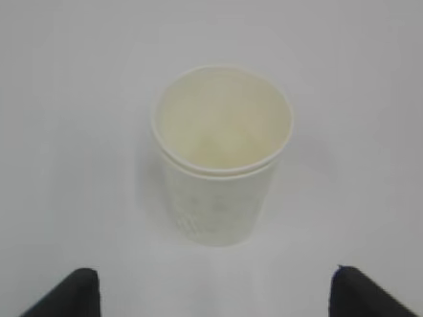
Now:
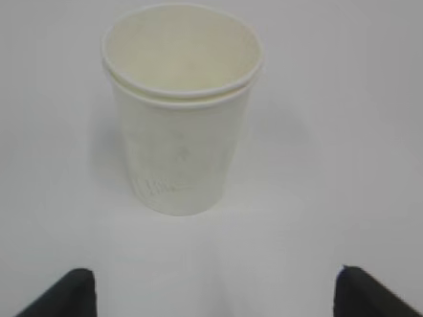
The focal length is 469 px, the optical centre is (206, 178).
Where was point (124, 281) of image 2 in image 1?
[167, 308]
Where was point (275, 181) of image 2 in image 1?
[301, 213]
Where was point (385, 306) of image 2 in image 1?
on the gripper
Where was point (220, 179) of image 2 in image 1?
[251, 218]
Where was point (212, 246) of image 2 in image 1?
[243, 277]
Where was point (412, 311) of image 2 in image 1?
on the gripper
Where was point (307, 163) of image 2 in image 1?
[332, 194]
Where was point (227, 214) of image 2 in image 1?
[256, 245]
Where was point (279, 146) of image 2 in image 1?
[307, 175]
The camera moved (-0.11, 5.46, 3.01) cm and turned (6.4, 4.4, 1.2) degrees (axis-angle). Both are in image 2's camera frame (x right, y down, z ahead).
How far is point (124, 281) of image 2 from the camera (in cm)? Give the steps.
Same point in image 1: (167, 308)
Lens distortion: small
Corrected for the turn = (167, 308) rotated by (-6.4, -4.4, -1.2) degrees = (132, 369)
Disparity in y = 369 - 281 = 88 px
Pixels from centre = 369 - 178 = 191 px
Depth = (focal length * move down - pixels from centre * move ahead) / disparity = (469 * 5.46 - 191 * 3.01) / 88 = (2560.74 - 574.91) / 88 = 1985.83 / 88 = 22.6 cm
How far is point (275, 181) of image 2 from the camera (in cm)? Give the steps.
Same point in image 1: (301, 213)
Lens distortion: small
Corrected for the turn = (301, 213) rotated by (-6.4, -4.4, -1.2) degrees = (266, 264)
Disparity in y = 264 - 181 = 83 px
Pixels from centre = 264 - 178 = 86 px
Depth = (focal length * move down - pixels from centre * move ahead) / disparity = (469 * 5.46 - 86 * 3.01) / 83 = (2560.74 - 258.86) / 83 = 2301.88 / 83 = 27.7 cm
